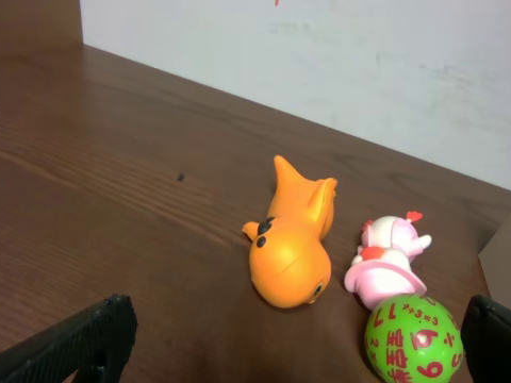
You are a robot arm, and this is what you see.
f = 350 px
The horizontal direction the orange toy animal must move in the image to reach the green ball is right.
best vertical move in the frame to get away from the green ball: up
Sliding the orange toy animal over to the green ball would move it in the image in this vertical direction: down.
